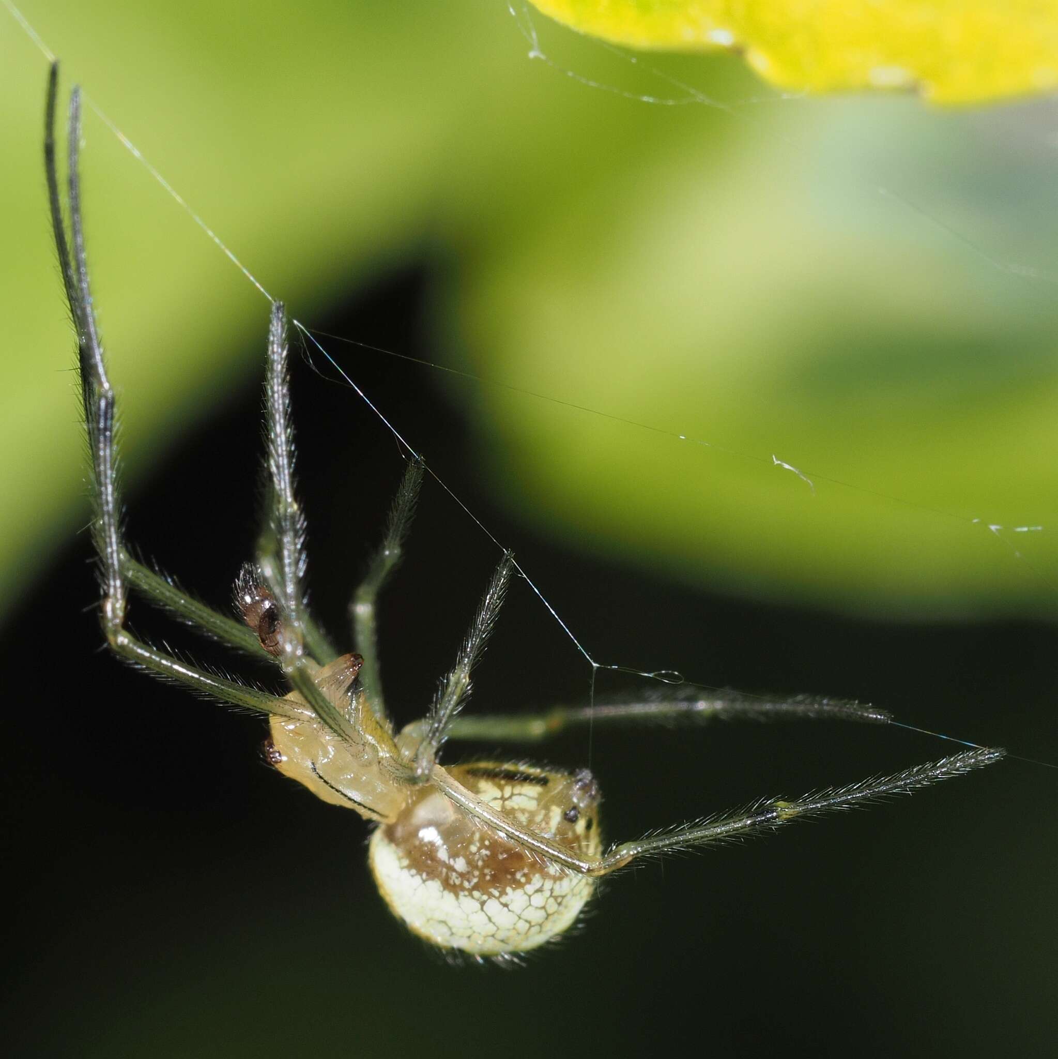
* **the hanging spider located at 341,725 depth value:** 20 millimetres.
